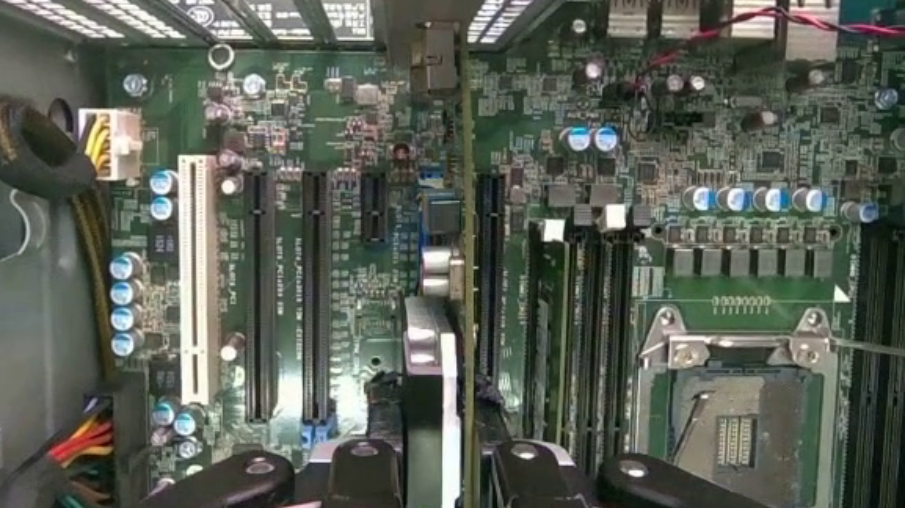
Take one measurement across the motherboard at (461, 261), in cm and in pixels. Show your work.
Physical size ≈ 27.3 cm
Edge pixels: (114, 241), (856, 285)
Size in the image = sqrt((856 - 114)^2 + (285 - 241)^2) = 743 px
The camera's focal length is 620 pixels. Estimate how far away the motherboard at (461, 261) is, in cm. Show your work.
Depth = focal length * physical size / size in the image = 620 * 27.3 / 743 = 22.8 cm
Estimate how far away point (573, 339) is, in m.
0.225
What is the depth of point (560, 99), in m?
0.220
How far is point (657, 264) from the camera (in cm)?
22.5
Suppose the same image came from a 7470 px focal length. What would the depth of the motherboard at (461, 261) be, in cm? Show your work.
Depth = focal length * physical size / size in the image = 7470 * 27.3 / 743 = 274.5 cm
